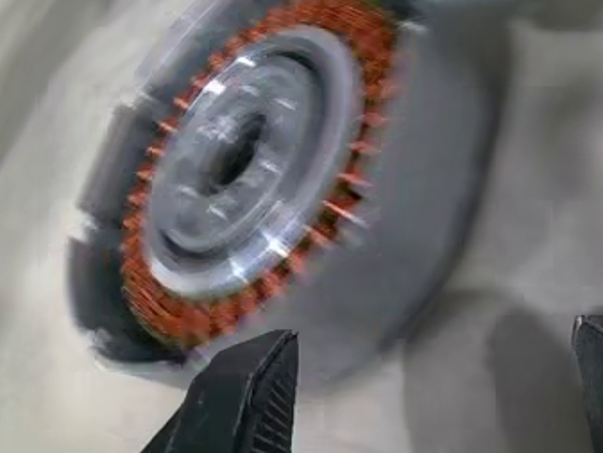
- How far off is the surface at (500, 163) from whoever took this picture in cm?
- Roughly 12.9 cm
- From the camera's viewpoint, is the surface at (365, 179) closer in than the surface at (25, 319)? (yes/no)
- Yes
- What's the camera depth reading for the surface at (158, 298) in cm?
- Roughly 14.7 cm
